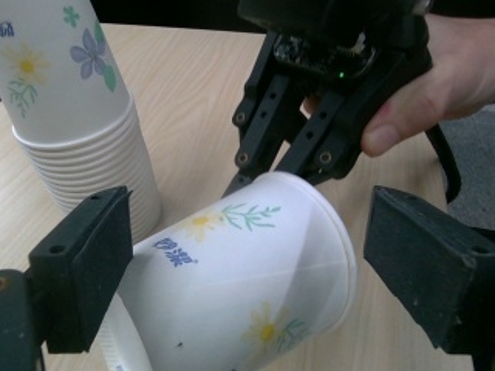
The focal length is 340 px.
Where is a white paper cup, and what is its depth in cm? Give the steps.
Location: (238, 285)
Edges: (140, 338), (342, 227)
Apparent size = sqrt((342 - 140)^2 + (338 - 227)^2) = 230 px
True size ≈ 7.0 cm
Depth = focal length * true size / apparent size = 340 * 7.0 / 230 = 10.3 cm
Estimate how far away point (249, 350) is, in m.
0.113
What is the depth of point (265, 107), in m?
0.166
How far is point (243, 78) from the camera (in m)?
0.421
